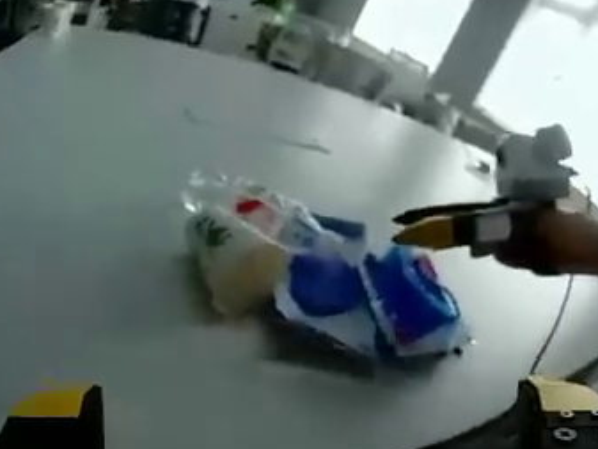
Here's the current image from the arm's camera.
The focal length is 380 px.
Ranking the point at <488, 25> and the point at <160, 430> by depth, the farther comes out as the point at <488, 25>.
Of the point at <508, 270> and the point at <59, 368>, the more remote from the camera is the point at <508, 270>.
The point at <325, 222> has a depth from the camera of 0.477 metres.
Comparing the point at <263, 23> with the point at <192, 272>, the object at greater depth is the point at <263, 23>.
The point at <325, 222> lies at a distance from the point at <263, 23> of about 3.177 metres.
